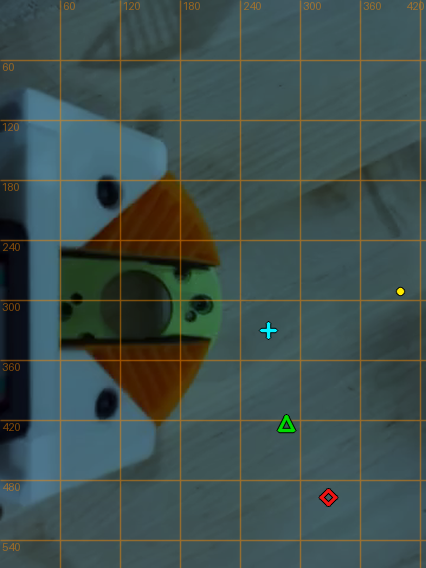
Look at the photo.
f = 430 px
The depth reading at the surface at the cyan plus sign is 24.5 centimetres.
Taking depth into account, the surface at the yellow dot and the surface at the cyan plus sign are 8.6 centimetres apart.
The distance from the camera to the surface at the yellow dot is 25.9 centimetres.
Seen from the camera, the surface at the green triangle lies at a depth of 25.0 centimetres.
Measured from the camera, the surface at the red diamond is 25.7 centimetres away.
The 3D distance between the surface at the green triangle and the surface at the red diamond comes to 5.5 centimetres.
